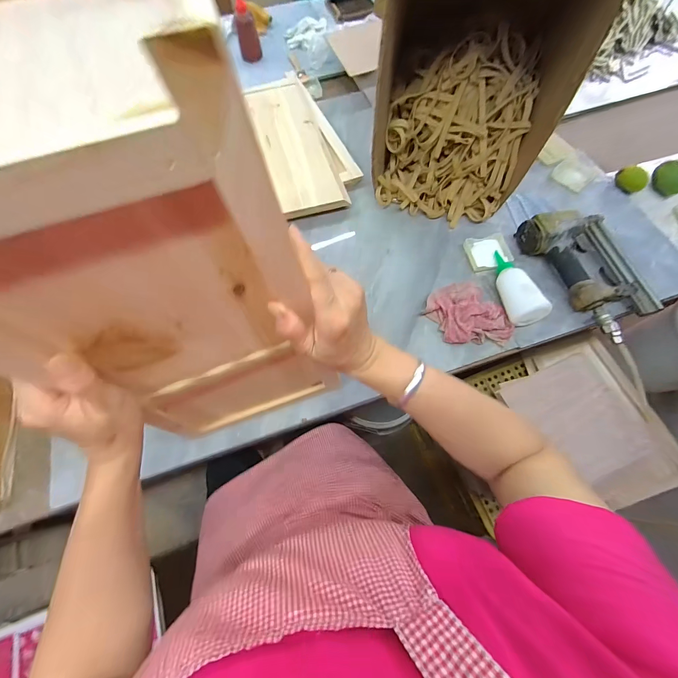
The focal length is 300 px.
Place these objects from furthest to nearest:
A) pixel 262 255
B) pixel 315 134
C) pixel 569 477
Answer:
pixel 315 134
pixel 569 477
pixel 262 255

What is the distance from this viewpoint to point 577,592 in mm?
172

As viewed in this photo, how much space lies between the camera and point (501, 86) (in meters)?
0.524

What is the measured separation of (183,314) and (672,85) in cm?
130.1

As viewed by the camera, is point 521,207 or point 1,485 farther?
point 521,207

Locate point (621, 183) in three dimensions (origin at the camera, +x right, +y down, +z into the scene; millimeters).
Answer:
(605, -333, 646)

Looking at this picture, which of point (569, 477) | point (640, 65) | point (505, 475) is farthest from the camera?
point (640, 65)

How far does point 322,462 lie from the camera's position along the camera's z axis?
21.83 inches

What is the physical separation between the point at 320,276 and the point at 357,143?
650 mm

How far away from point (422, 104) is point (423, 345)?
45.4 cm

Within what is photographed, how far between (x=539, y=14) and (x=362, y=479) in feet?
2.915

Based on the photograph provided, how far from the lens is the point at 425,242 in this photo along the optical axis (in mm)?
625

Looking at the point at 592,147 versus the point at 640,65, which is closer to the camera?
the point at 592,147

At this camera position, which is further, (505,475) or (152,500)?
(152,500)

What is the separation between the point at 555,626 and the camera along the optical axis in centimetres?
16.3

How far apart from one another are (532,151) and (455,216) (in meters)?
0.156

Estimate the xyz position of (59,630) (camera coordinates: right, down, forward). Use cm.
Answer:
(-23.8, 24.8, 25.7)

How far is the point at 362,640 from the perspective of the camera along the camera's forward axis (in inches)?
7.18

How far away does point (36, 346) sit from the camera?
21.1 cm

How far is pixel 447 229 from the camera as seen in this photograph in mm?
634

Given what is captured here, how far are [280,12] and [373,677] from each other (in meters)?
1.473

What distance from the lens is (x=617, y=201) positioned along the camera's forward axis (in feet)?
2.122

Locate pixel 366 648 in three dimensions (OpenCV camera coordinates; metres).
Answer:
(0.016, 0.183, 0.178)
